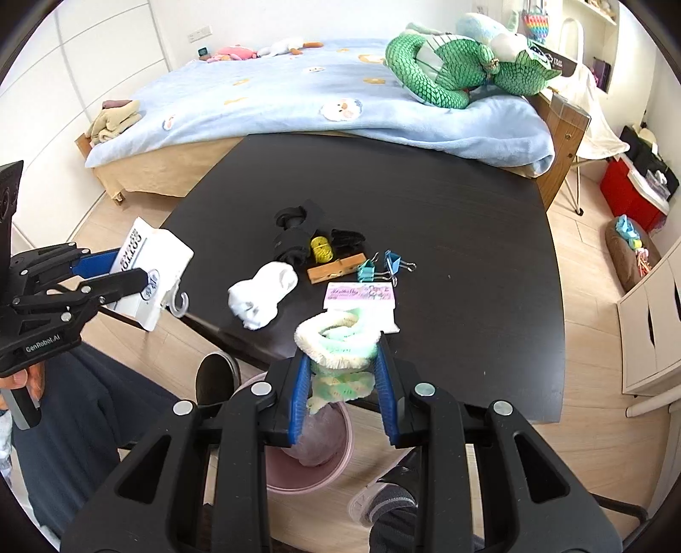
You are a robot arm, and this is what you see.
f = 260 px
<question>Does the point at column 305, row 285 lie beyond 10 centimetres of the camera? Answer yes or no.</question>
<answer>yes</answer>
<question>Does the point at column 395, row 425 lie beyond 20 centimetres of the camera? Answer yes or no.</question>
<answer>no</answer>
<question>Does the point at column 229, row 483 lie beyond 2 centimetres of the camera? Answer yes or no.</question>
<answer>yes</answer>
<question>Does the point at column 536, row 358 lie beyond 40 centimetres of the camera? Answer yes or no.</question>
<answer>no</answer>
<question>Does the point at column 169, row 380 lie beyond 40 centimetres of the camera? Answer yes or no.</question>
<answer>yes</answer>
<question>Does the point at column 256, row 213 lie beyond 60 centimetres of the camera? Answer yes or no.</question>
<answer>no</answer>
